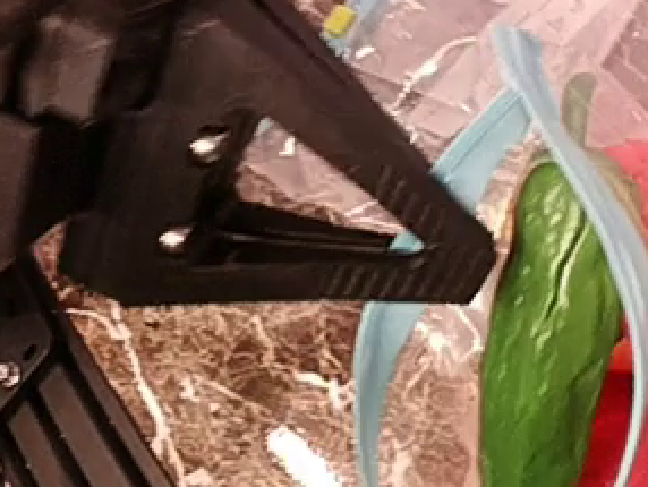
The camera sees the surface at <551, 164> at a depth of 15 centimeters.
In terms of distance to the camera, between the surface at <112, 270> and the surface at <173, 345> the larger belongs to the surface at <173, 345>.
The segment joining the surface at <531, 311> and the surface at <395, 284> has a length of 3 centimeters.
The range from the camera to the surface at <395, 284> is 16 centimeters.
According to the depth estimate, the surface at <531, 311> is 16 centimeters from the camera.
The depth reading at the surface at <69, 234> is 15 centimeters.
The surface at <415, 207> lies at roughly 15 centimeters from the camera.
